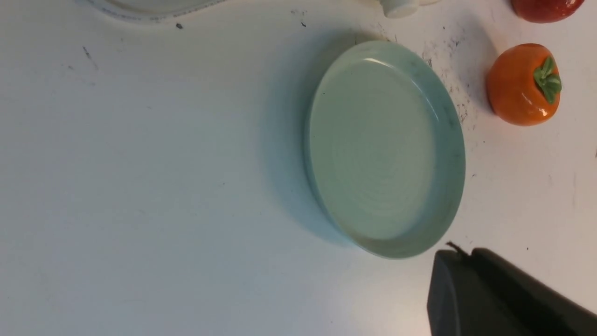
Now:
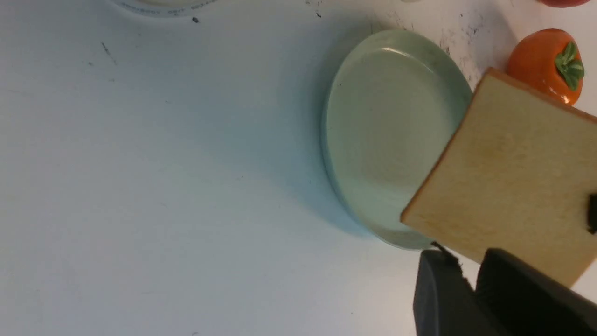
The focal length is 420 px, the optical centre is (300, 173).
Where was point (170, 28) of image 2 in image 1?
[154, 33]
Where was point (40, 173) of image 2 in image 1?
[16, 179]
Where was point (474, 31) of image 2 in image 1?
[456, 43]
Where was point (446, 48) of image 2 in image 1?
[428, 60]
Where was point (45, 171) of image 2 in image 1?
[21, 176]
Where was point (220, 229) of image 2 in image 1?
[201, 237]
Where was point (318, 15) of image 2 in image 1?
[303, 24]
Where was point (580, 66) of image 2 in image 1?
[557, 80]
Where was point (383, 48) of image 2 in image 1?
[367, 59]
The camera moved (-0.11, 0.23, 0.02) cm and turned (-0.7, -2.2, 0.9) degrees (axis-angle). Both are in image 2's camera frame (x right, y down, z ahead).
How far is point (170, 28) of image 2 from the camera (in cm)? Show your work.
In image 1: (154, 33)
Lens distortion: small
Corrected for the turn = (154, 33) rotated by (0.7, 2.2, -0.9) degrees = (169, 31)
Parallax in y = 31 - 28 = 3 px, too small to triangulate
Estimated depth: about 27.0 cm
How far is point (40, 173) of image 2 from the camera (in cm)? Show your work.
In image 1: (16, 179)
Lens distortion: small
Corrected for the turn = (16, 179) rotated by (0.7, 2.2, -0.9) degrees = (39, 178)
Parallax in y = 178 - 173 = 5 px, too small to triangulate
Estimated depth: about 22.5 cm
